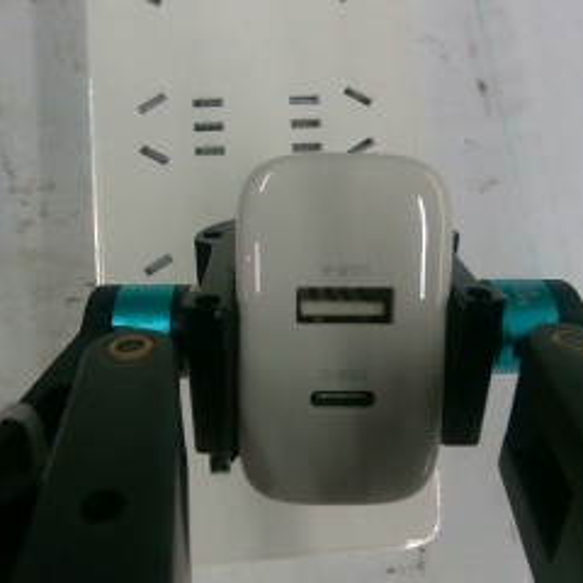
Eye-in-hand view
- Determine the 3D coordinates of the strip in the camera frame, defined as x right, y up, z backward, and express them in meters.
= -0.007, 0.057, -0.137
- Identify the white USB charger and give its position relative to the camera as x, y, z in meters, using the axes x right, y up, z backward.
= 0.010, -0.006, -0.085
